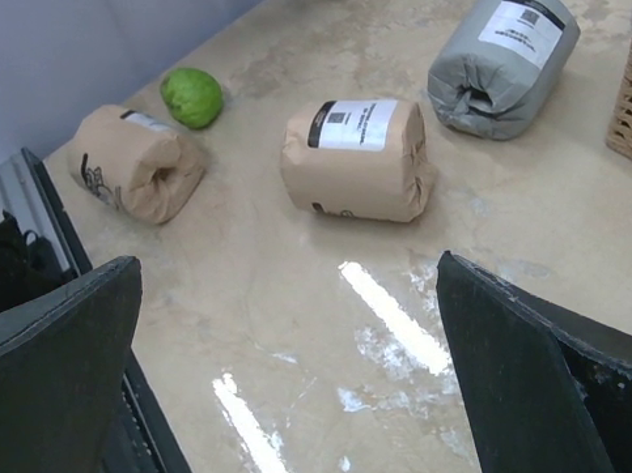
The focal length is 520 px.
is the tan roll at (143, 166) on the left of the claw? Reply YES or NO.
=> YES
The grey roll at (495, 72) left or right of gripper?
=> Right
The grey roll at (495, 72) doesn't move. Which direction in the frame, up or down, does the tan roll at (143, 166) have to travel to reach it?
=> Up
